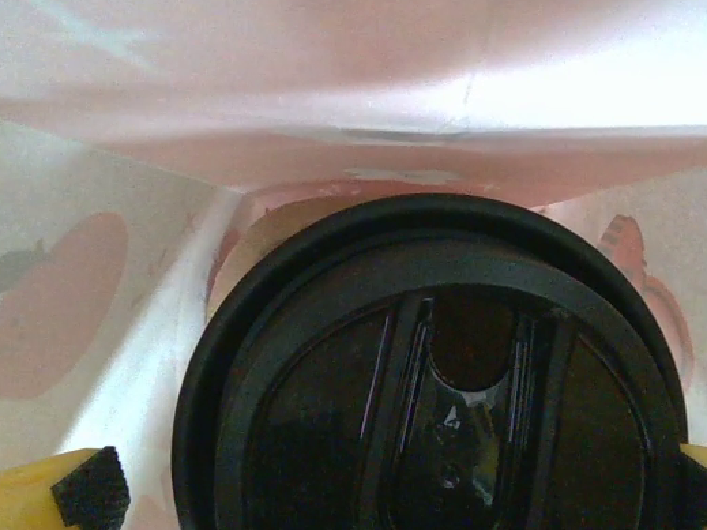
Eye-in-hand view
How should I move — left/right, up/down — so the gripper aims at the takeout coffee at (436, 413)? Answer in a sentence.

That's 0.009 m to the right and 0.007 m up.

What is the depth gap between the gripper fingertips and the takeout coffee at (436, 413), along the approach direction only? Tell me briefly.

0.008 m along the approach axis.

